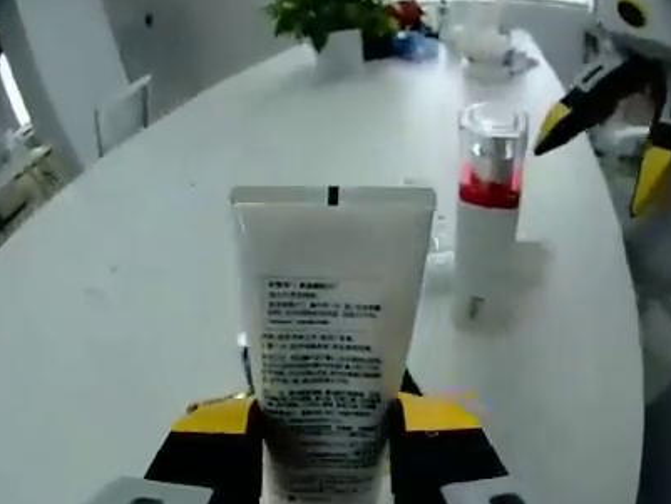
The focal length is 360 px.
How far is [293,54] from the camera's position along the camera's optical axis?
4.585 feet

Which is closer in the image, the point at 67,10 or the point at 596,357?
the point at 596,357

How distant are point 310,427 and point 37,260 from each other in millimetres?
680

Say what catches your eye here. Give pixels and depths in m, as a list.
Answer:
- potted plant (332, 4): 0.773 m
- pump bottle (491, 198): 0.184 m
- white tube (328, 357): 0.090 m

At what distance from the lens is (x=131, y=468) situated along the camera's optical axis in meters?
0.212

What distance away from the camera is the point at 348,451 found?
0.097 metres

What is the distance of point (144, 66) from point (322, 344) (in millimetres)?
3429

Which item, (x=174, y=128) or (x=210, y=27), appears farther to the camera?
(x=210, y=27)

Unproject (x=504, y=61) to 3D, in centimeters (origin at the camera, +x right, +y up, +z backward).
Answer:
(41.2, 45.2, -69.1)

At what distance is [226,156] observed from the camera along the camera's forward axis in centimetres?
61.6

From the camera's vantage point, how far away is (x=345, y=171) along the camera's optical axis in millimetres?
486

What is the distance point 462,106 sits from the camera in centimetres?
61.2

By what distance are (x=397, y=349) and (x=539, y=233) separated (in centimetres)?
31.3

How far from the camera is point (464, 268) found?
0.227m

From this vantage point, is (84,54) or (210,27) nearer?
(84,54)

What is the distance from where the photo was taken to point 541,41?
152.1 centimetres

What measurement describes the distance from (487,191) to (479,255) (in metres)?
0.045

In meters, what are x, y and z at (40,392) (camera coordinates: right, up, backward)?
(-0.329, -0.162, -0.272)
